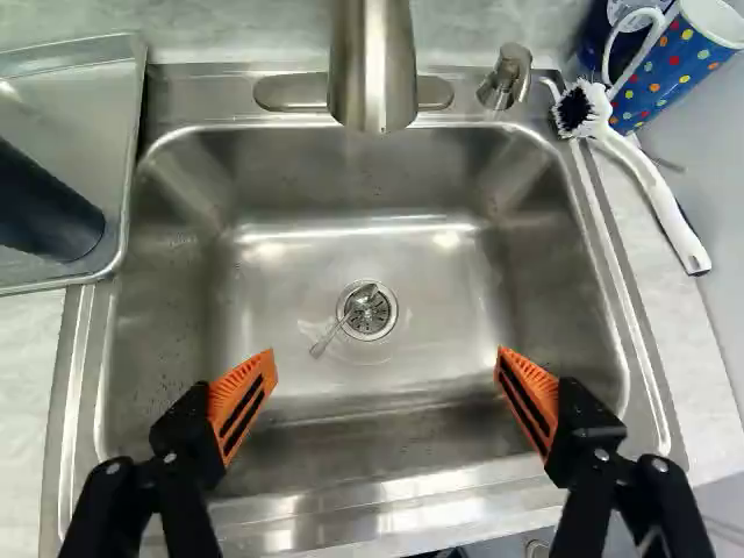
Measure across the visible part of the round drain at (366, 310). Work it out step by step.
Physical span: about 11.4 cm
Opposite edges: (336, 310), (396, 310)
Span in pixels = 396 - 336 = 60 px
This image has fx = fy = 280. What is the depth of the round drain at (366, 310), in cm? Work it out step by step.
Depth = focal length * physical span / span in pixels = 280 * 11.4 / 60 = 53.2 cm
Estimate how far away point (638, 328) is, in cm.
32.8
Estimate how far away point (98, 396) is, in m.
0.26
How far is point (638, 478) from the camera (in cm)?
10.0
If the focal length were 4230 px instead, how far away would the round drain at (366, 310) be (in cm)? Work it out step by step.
Depth = focal length * physical span / span in pixels = 4230 * 11.4 / 60 = 803.7 cm
